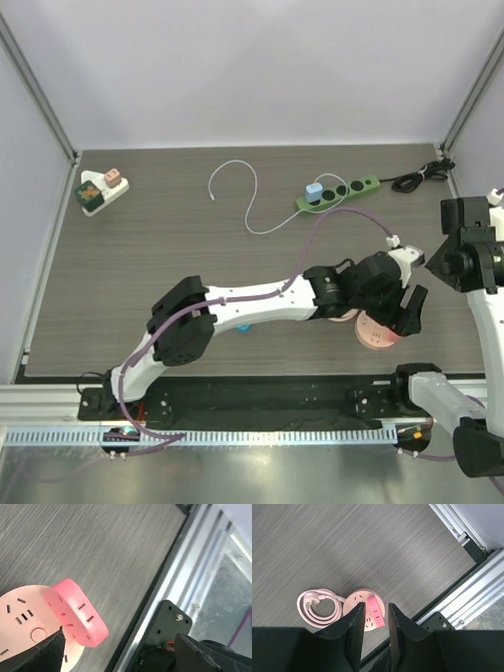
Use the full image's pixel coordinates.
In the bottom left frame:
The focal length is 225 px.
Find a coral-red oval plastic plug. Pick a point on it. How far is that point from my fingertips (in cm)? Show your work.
Where the fingertips would meet: at (121, 636), depth ~ 14.9 cm
Coral-red oval plastic plug: at (76, 613), depth ~ 18.1 cm
Forward = object depth - fingertip depth = 18.1 - 14.9 = 3.2 cm
Right of the fingertips ~ -3.7 cm
Down from the fingertips ~ -1.5 cm
Distance = sqrt(forward**2 + right**2 + down**2) = sqrt(3.2**2 + (-3.7)**2 + (-1.5)**2) = 5.1 cm
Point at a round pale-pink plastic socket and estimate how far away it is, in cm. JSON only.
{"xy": [6, 628], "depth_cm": 20.6}
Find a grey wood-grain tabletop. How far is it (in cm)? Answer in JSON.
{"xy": [58, 528], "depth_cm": 26.0}
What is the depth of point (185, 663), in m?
0.125
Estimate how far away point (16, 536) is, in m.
0.237
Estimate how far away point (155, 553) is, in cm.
33.3
